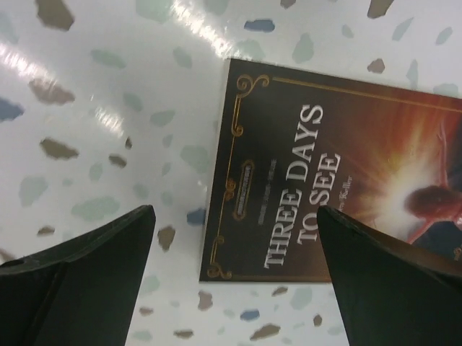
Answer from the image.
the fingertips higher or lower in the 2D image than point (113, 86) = lower
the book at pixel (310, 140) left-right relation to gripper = right
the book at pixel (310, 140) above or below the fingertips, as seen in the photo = above
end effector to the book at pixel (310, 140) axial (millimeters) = 42
